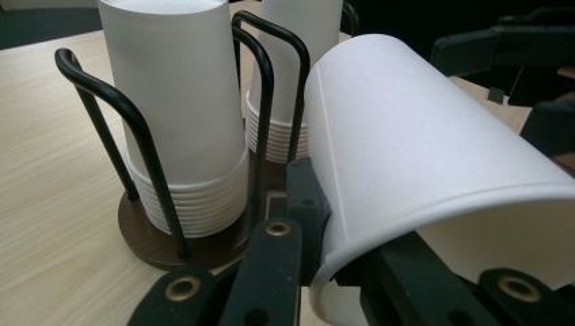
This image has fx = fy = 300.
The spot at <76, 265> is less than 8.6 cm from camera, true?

No

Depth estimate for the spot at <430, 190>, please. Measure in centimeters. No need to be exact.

Roughly 6 cm from the viewpoint.

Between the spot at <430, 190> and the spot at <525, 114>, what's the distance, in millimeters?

It comes to 452 mm.

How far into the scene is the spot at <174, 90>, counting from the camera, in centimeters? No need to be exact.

It's 13 cm away.

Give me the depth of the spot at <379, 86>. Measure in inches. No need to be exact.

Depth: 4 in.

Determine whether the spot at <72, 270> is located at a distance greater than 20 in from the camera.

No

